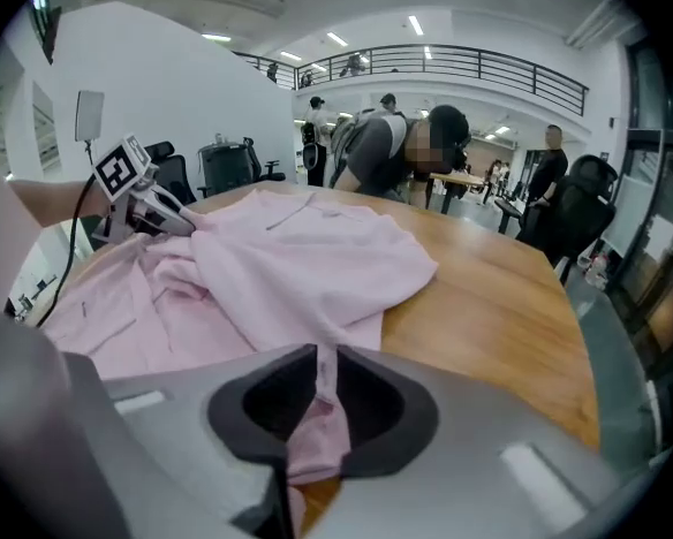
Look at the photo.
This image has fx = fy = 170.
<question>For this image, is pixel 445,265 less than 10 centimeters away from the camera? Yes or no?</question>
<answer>no</answer>
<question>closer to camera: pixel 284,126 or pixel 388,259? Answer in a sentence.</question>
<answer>Pixel 388,259 is the nearer one.</answer>
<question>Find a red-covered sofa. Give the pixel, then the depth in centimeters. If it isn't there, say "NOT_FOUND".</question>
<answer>NOT_FOUND</answer>
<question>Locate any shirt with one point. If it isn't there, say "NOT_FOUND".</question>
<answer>317,409</answer>
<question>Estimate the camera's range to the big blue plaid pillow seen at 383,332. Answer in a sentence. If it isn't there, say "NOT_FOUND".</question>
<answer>NOT_FOUND</answer>
